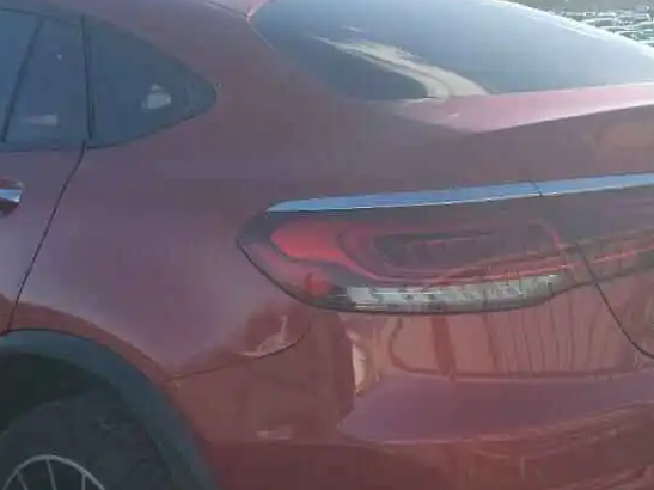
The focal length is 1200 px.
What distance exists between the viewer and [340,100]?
92.8 inches

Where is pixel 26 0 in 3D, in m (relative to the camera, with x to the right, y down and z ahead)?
(-0.74, -0.60, 2.96)

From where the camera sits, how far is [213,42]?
2.57 metres

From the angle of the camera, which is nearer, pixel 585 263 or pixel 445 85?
pixel 585 263

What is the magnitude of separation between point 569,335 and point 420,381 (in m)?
0.27

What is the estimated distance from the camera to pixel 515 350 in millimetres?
1991

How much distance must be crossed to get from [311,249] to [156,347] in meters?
0.38

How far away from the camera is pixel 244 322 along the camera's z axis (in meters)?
2.09

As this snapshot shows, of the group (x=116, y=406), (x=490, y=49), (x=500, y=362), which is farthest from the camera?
(x=490, y=49)

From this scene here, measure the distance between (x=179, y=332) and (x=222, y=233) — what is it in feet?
0.65

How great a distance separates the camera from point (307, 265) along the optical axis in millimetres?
2037

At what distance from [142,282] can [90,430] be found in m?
0.34

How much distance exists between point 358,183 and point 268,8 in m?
0.81

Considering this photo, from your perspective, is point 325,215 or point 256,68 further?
point 256,68

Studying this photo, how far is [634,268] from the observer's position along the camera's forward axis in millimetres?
2118

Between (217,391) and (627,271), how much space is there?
748mm

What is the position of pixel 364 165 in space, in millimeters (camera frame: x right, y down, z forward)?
(65, -140, 2141)

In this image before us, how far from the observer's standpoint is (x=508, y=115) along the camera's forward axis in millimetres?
2312

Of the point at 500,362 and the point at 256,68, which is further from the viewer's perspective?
the point at 256,68

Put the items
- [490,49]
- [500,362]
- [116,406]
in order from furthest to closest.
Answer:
[490,49] > [116,406] > [500,362]

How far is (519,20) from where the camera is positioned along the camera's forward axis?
3192 mm

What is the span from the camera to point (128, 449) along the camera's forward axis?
2.31 metres

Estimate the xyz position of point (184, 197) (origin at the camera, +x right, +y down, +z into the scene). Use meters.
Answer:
(-0.27, -0.09, 2.27)
